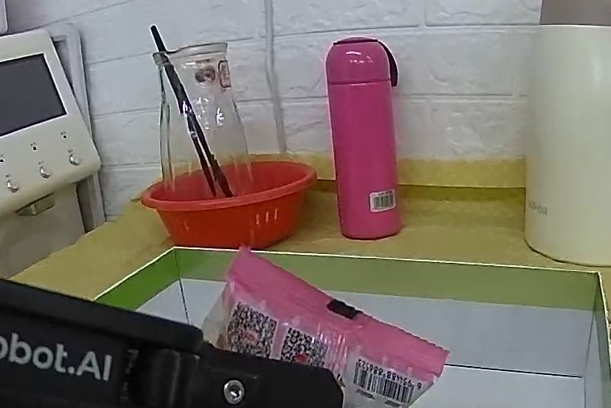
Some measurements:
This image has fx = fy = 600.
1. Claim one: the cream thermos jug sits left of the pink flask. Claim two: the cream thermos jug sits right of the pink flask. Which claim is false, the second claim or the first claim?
the first claim
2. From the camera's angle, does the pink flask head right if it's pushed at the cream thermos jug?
yes
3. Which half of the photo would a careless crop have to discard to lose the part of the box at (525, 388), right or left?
right
